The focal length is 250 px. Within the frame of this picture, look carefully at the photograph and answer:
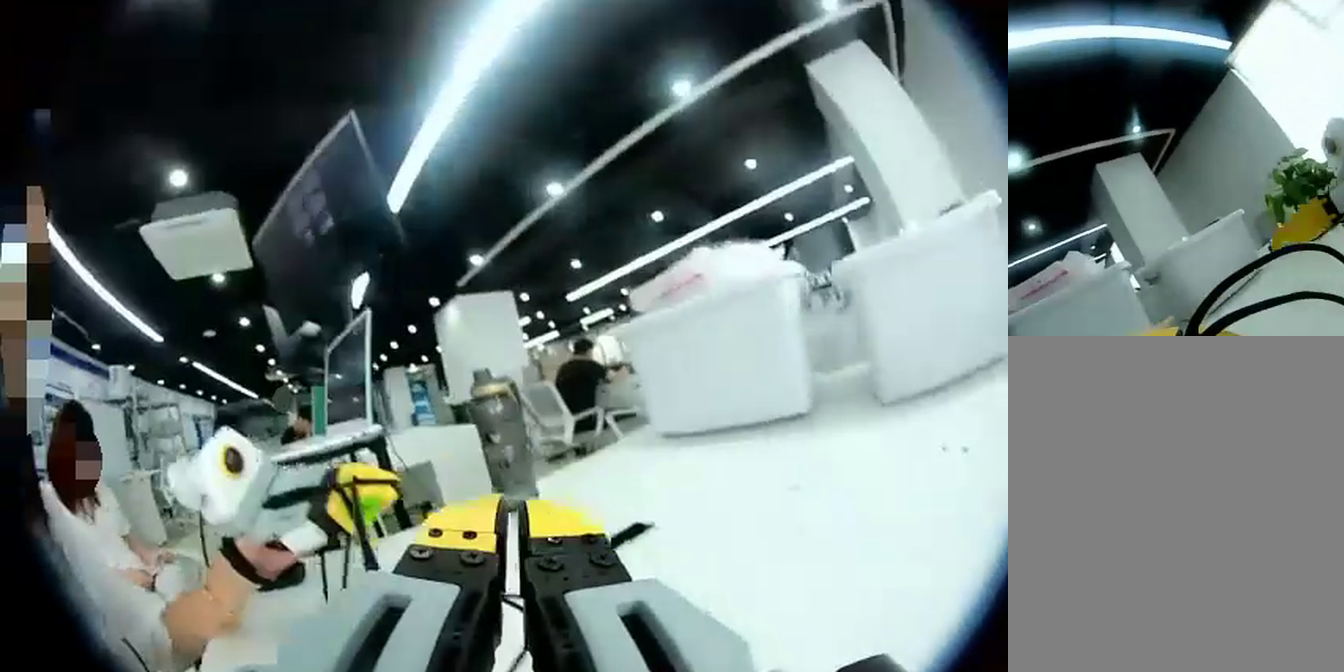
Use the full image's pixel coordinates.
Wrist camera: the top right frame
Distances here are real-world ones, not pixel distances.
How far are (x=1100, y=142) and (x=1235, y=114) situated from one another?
5.612 ft

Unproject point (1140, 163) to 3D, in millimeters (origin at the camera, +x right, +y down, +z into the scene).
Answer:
(-500, -71, 3401)

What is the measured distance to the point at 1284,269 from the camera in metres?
0.625

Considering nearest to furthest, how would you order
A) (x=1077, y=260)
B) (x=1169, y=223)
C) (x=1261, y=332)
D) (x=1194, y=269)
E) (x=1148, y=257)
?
(x=1261, y=332), (x=1077, y=260), (x=1194, y=269), (x=1148, y=257), (x=1169, y=223)

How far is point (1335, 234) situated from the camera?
0.599 meters

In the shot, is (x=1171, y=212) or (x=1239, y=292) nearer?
(x=1239, y=292)

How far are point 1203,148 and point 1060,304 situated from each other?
3195 millimetres

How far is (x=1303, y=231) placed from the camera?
174 millimetres

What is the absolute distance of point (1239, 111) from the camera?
9.514ft

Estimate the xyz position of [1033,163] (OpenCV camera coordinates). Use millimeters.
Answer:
(-1638, -114, 2485)

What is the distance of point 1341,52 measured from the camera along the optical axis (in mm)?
1757

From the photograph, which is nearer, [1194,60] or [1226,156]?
[1194,60]

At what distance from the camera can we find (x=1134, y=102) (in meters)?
2.975

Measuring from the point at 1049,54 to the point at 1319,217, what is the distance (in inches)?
94.70

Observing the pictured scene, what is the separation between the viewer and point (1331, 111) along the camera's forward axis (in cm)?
200.3

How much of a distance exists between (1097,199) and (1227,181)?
1865mm

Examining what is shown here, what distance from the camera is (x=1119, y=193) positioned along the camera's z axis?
2.995 metres
